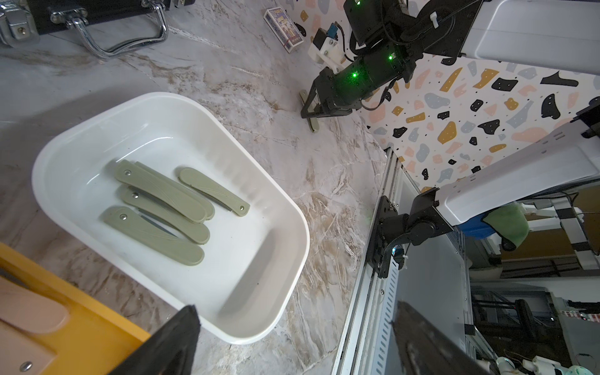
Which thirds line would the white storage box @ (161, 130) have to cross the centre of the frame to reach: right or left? right
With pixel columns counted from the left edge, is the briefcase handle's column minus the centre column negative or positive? negative
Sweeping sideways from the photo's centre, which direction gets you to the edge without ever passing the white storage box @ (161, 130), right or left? right
